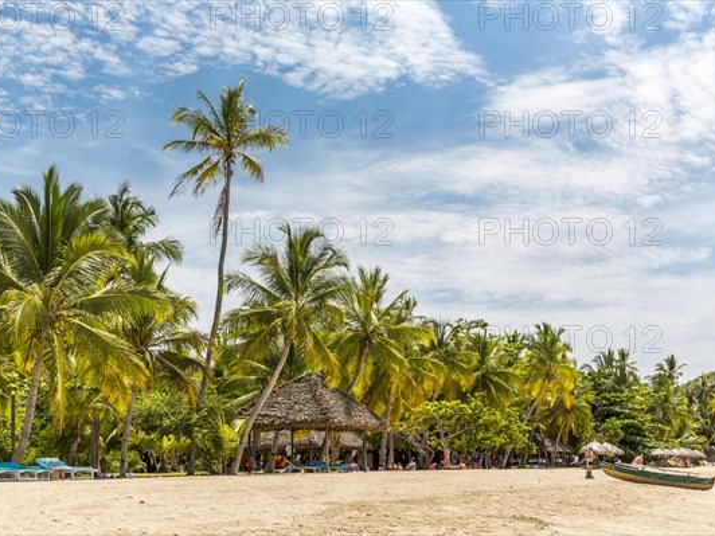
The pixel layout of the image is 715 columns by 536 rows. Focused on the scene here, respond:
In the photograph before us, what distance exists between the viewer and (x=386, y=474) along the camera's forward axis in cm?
2614

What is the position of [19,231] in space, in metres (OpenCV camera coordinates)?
(-8.39, -0.90, 18.78)

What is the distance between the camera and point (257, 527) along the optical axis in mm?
10146

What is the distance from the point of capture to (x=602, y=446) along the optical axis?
43.6 m

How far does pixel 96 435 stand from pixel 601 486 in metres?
21.3

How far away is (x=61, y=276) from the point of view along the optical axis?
1807cm

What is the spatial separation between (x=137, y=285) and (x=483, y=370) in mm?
28100

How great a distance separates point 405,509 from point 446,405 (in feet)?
88.6

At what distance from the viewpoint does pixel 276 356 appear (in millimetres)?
34741

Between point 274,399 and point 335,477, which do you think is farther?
point 274,399

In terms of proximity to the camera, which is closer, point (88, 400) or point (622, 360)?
point (88, 400)

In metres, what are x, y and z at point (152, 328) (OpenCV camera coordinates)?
(-6.46, 1.91, 23.93)

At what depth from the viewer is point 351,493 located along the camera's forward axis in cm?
1606

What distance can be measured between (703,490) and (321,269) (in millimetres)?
15528

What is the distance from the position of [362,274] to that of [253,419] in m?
8.90

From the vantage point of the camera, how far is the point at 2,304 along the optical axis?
18399 millimetres

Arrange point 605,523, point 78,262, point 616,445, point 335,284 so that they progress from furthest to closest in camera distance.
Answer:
point 616,445 → point 335,284 → point 78,262 → point 605,523

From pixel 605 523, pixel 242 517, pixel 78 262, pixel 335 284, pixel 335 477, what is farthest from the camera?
pixel 335 284

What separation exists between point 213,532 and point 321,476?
47.1ft

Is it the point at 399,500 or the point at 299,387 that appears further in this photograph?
the point at 299,387

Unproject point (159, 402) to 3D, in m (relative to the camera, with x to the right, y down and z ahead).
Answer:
(-7.46, 5.06, 28.60)

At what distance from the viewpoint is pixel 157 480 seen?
758 inches

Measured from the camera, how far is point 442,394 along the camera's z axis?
4671 cm
